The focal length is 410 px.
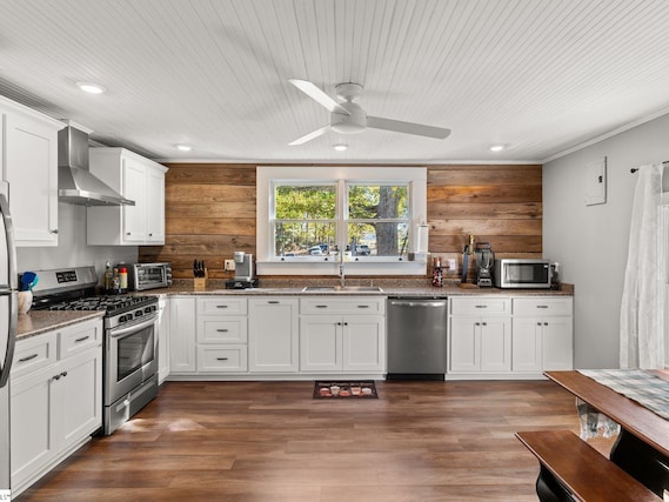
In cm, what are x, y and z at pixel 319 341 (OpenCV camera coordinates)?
(-15, 92, 423)

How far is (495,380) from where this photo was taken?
13.9 ft

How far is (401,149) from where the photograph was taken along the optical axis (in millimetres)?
4247

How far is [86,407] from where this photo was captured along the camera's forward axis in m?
2.85

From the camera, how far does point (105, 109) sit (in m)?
3.12

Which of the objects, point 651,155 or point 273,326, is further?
point 273,326

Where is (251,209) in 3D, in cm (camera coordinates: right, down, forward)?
(-96, -48, 483)

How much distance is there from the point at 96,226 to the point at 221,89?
2.11 m

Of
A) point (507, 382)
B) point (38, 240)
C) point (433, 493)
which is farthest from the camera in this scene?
point (507, 382)

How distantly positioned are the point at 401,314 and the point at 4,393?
3116 mm

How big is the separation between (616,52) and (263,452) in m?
3.12

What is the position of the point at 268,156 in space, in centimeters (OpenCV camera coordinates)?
(-72, -104, 462)

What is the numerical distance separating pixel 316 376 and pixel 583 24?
3.59m

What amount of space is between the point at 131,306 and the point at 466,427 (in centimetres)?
277

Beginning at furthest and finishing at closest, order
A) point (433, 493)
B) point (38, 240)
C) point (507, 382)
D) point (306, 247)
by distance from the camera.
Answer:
1. point (306, 247)
2. point (507, 382)
3. point (38, 240)
4. point (433, 493)

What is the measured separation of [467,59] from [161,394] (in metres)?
3.73

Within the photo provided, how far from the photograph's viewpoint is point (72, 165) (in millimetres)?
3379

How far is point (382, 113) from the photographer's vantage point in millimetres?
3110

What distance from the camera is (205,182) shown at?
190 inches

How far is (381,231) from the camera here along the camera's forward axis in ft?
16.1

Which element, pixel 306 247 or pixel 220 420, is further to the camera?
pixel 306 247

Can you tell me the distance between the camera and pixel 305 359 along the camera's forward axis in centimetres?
423

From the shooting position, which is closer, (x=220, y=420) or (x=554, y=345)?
(x=220, y=420)
